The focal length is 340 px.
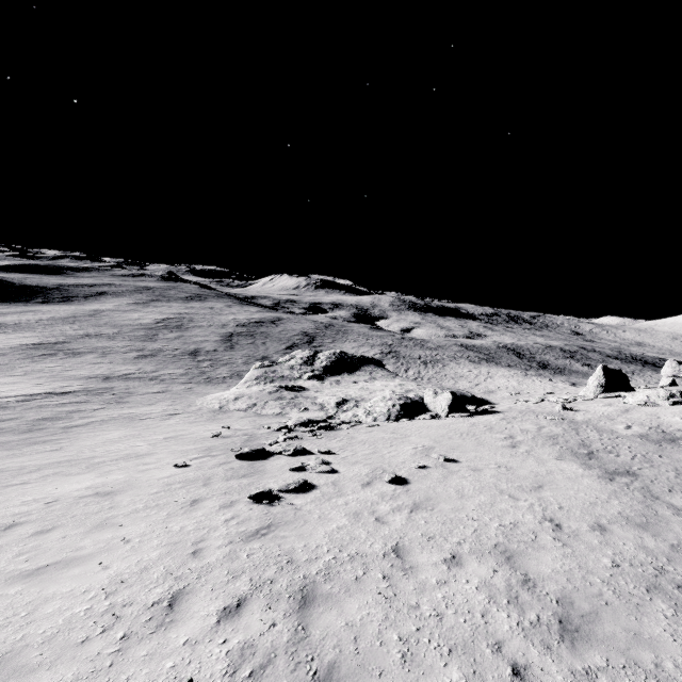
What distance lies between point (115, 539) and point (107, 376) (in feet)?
125

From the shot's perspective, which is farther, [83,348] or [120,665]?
[83,348]

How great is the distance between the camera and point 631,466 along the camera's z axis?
12281mm

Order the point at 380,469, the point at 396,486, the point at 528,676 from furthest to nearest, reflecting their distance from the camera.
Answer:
the point at 380,469
the point at 396,486
the point at 528,676

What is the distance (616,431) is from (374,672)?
1828 cm

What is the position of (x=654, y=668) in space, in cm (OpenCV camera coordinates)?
(418, 437, 454)

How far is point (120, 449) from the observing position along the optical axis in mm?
15719

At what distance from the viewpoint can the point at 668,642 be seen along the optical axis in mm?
4977

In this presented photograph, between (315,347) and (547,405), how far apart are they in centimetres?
5142

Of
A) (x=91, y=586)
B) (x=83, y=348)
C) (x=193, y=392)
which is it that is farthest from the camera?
(x=83, y=348)

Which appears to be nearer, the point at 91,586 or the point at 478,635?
the point at 478,635

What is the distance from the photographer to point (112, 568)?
6551mm

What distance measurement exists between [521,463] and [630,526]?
4.49 metres

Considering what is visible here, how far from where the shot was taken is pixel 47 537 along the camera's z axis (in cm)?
780

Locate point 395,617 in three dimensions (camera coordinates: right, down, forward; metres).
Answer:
(0.85, 4.28, 5.27)

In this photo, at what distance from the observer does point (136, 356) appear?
5200 cm

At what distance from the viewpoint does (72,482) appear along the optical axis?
37.4 feet

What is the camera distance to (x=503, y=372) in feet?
199

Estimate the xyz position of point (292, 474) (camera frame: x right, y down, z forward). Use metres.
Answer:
(-1.68, 4.64, 11.82)

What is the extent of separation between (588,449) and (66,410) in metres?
31.2

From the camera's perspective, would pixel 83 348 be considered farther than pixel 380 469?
Yes

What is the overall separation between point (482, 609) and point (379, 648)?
6.21ft

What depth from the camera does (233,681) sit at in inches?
166
